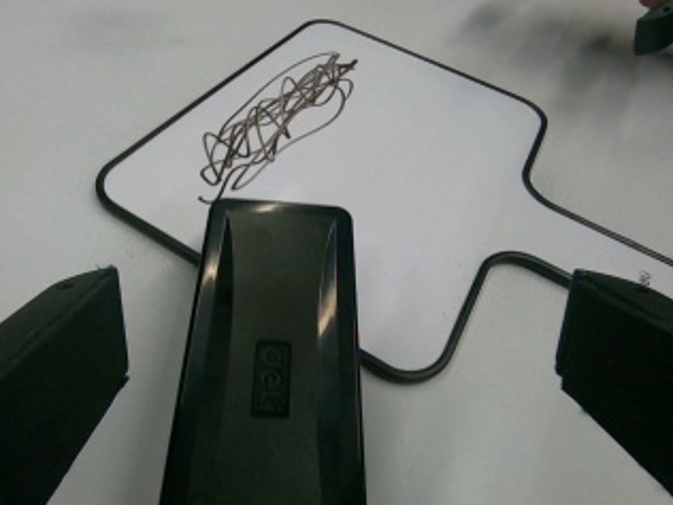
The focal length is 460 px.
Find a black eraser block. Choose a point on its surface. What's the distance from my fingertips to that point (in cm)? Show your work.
Where the fingertips would meet: at (339, 286), depth ≈ 11.4 cm
Black eraser block: at (267, 425), depth ≈ 12.1 cm
Forward = object depth - fingertip depth = 12.1 - 11.4 = 0.7 cm
Right of the fingertips ≈ -1.8 cm
Down from the fingertips ≈ 3.7 cm
Straight-line distance = √(forward² + right² + down²) = √(0.7² + (-1.8)² + 3.7²) = 4.2 cm
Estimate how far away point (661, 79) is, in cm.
32.1
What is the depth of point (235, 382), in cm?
12.6
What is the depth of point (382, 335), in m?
0.17
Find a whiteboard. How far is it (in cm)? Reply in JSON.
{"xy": [346, 124], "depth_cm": 24.4}
